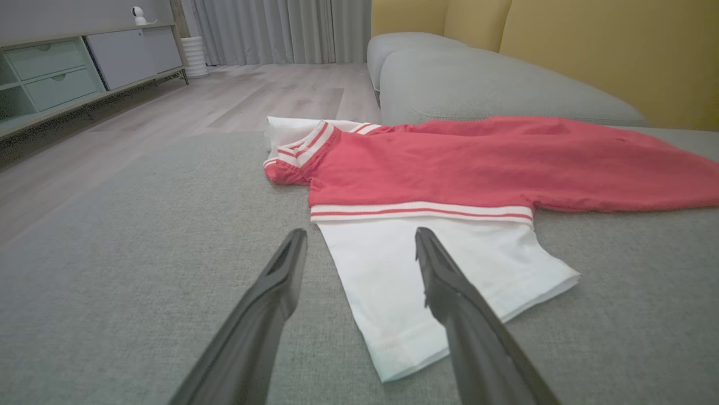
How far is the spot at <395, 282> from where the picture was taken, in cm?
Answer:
~16.8cm
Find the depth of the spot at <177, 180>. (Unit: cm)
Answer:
~28.7cm
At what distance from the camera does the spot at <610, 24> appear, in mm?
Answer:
~724mm
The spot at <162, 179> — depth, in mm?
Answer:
~294mm
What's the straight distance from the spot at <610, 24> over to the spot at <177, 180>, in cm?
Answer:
~111.7cm
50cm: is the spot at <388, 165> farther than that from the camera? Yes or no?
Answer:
no
